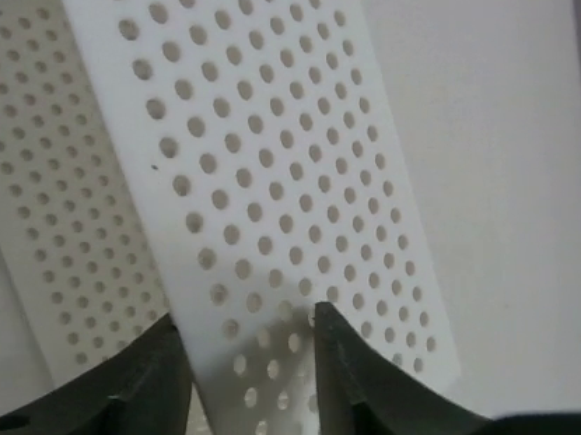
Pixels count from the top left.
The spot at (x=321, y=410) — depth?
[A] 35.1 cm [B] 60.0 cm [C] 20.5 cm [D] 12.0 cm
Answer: D
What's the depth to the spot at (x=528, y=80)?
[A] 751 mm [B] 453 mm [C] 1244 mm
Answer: B
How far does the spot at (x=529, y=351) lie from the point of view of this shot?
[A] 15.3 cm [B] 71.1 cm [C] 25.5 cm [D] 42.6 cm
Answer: D
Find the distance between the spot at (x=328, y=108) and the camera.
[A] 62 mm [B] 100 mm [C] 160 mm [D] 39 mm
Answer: C
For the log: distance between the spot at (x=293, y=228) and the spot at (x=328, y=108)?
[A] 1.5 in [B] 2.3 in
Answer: A
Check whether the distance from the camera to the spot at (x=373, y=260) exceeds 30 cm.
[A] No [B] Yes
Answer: A
